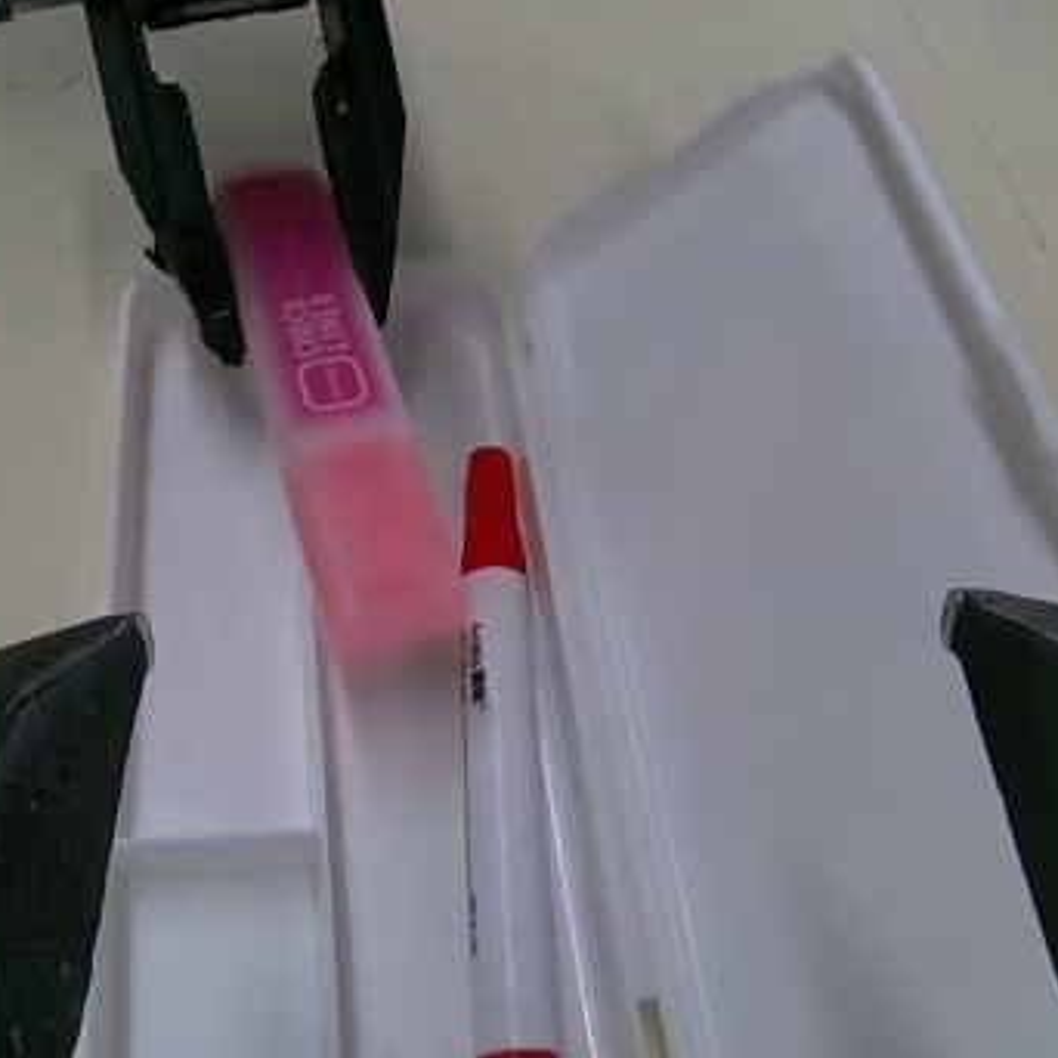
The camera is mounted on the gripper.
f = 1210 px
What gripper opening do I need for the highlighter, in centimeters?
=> 2.6 cm
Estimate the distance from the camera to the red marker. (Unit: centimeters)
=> 21.9 cm
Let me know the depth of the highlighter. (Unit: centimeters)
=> 23.0 cm
